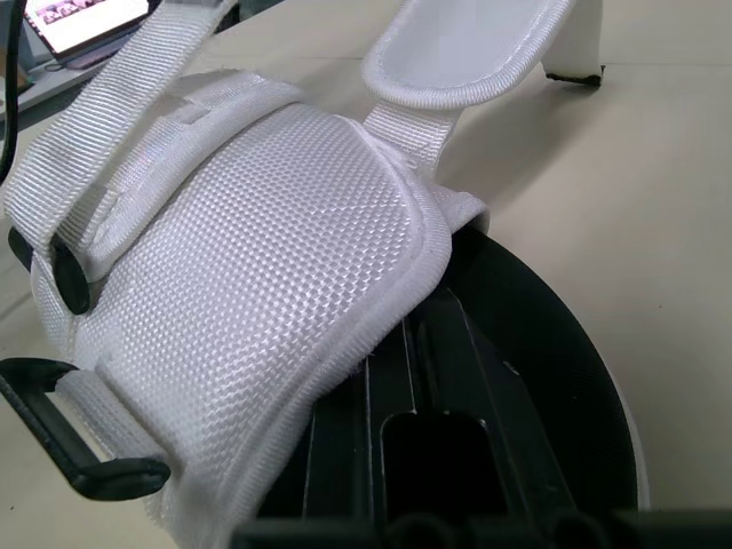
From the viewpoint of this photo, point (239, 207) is 8.3 cm away.
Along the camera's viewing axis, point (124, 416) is 7.4 cm out.
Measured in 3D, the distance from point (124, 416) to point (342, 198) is 5.2 cm.
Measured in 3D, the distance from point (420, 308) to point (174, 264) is 4.7 cm.
